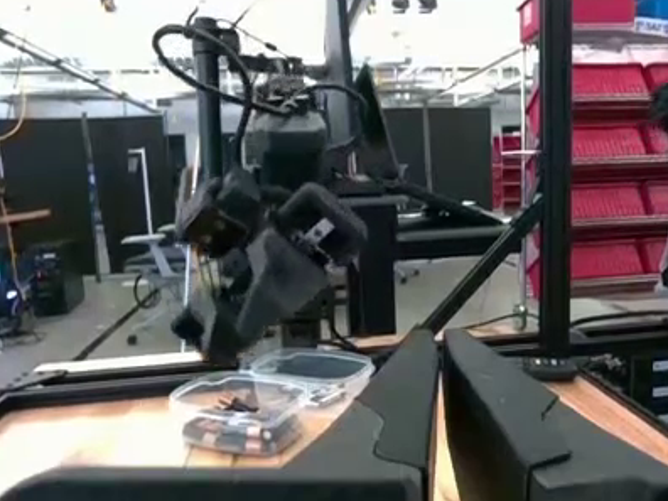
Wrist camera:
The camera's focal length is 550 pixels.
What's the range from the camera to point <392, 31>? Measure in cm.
378 cm.
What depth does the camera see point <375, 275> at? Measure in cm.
108 cm.
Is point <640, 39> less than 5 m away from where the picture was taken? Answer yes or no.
Yes.
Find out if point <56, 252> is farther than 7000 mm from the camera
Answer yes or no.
No.
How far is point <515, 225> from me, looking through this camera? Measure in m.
0.70 m.
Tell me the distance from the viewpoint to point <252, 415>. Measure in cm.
57 cm.
